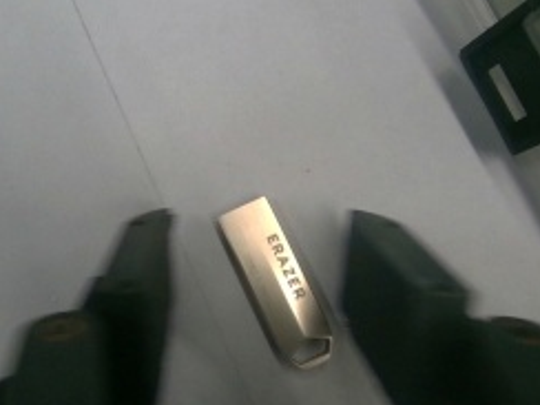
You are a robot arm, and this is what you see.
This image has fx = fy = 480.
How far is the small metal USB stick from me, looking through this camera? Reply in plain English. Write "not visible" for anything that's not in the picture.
Roughly 107 millimetres.
